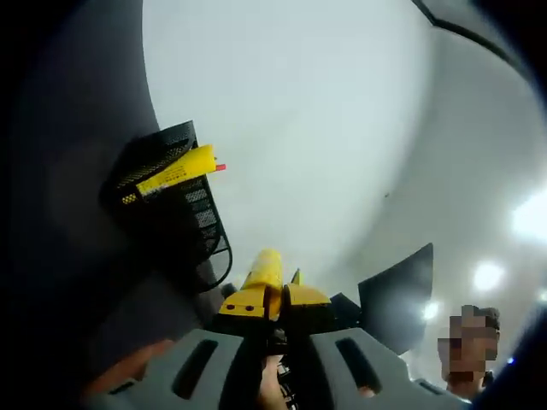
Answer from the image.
1. How far off is the point at (408, 253) from whoever took this picture?
Roughly 1467 millimetres.
2. What's the distance from my viewpoint to the point at (362, 172)?
Roughly 1036 millimetres.
3. how far away is the point at (157, 92) from the camera in this shot
Roughly 335 millimetres.
4. does the point at (254, 181) exceed 1000 millimetres in distance from the camera
Reply YES or NO.
NO.
5. Now determine: the point at (245, 192) or the point at (287, 243), which is farther from the camera?
The point at (287, 243).
6. Has the point at (374, 302) got more than 200 millimetres of space between it and the camera? Reply YES or NO.
YES.
